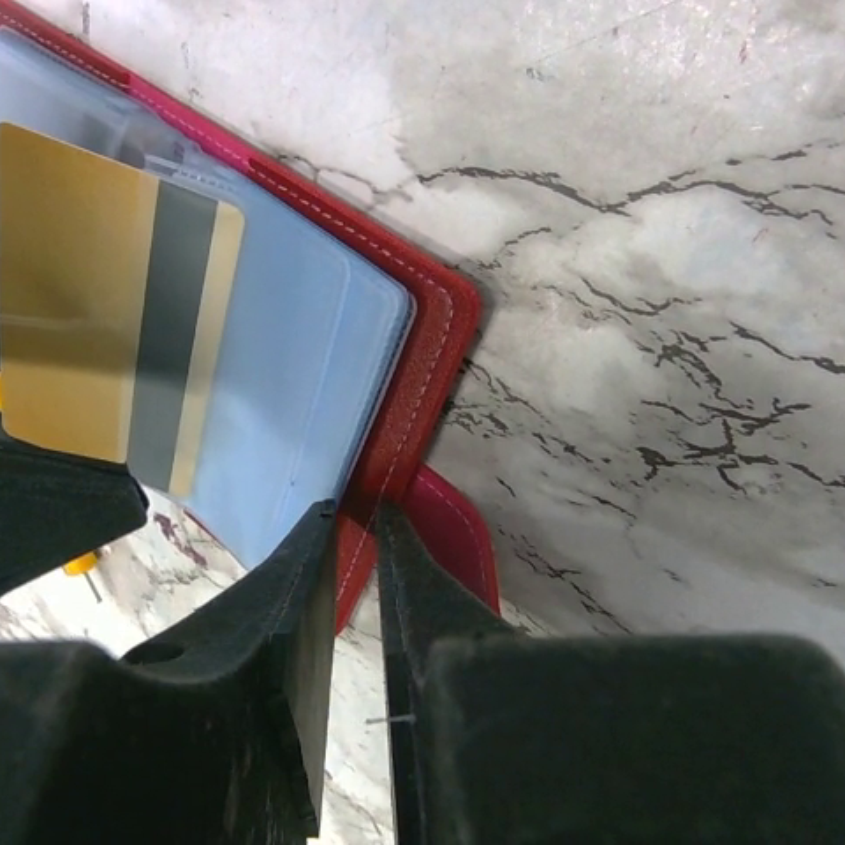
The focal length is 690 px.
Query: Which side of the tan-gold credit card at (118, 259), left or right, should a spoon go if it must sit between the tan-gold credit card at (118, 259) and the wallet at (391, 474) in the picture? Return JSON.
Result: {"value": "right"}
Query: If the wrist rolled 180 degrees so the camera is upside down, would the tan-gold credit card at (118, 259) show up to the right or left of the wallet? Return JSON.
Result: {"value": "right"}
